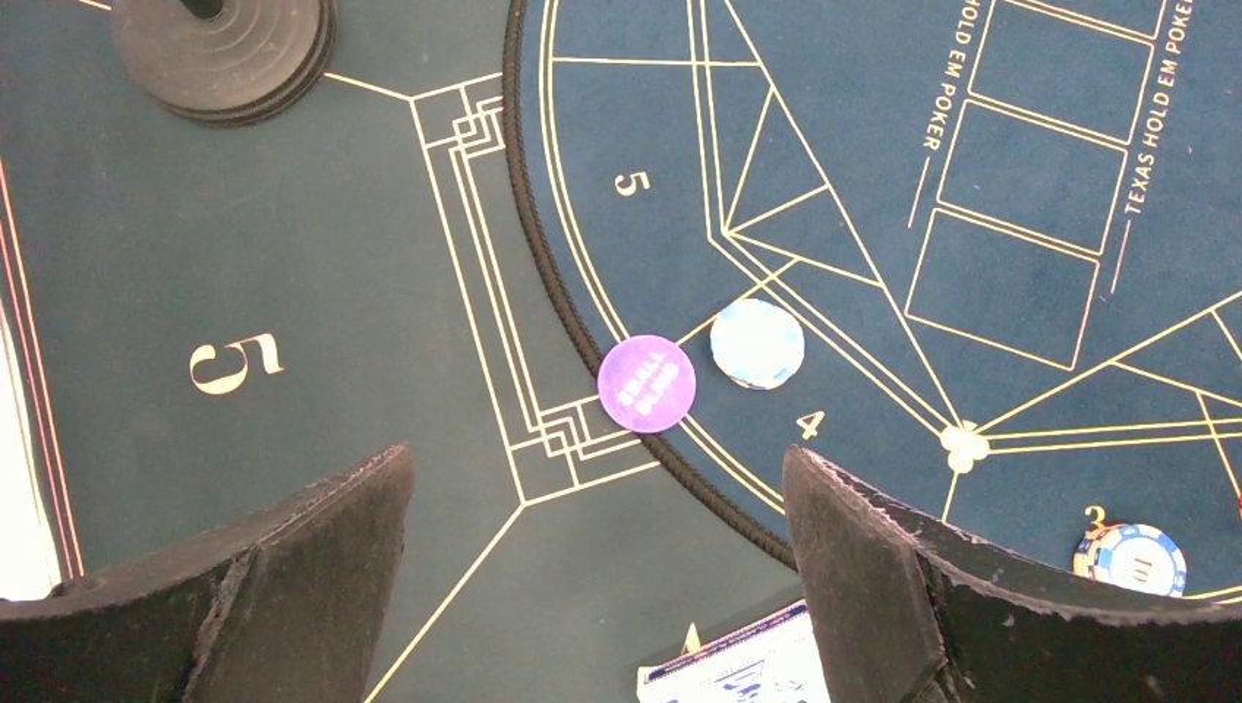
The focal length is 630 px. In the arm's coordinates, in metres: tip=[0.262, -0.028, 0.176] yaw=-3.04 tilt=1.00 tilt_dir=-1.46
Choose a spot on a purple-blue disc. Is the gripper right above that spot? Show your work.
Purple-blue disc: at (649, 384)
Spot straight below the gripper: (613, 460)
Offset right in the picture ≈ 0.017 m
Offset up in the picture ≈ 0.035 m
Picture right, in the arm's axes = (cos(yaw), sin(yaw)) = (cos(-3.04), sin(-3.04)) = (-0.995, -0.101)
Picture up, in the arm's axes = (-sin(yaw), cos(yaw)) = (0.101, -0.995)
Move = offset right * picture right + offset up * picture up = 0.017 * (-0.995, -0.101) + 0.035 * (0.101, -0.995) = (-0.013, -0.037) m
Target = tip + move = (0.262, -0.028) + (-0.013, -0.037) = (0.249, -0.065) m
Length of the move = sqrt((-0.013)^2 + (-0.037)^2) = 0.039 m
Lined up (within 0.02 m)? 0.039 >= 0.02, so no
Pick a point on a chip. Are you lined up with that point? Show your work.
Chip: at (756, 330)
Spot straight below the gripper: (613, 460)
Offset right in the picture ≈ 0.068 m
Offset up in the picture ≈ 0.061 m
Picture right, in the arm's axes = (cos(yaw), sin(yaw)) = (cos(-3.04), sin(-3.04)) = (-0.995, -0.101)
Picture up, in the arm's axes = (-sin(yaw), cos(yaw)) = (0.101, -0.995)
Move = offset right * picture right + offset up * picture up = 0.068 * (-0.995, -0.101) + 0.061 * (0.101, -0.995) = (-0.061, -0.068) m
Target = tip + move = (0.262, -0.028) + (-0.061, -0.068) = (0.201, -0.096) m
Length of the move = sqrt((-0.061)^2 + (-0.068)^2) = 0.091 m
Lined up (within 0.02 m)? 0.091 >= 0.02, so no
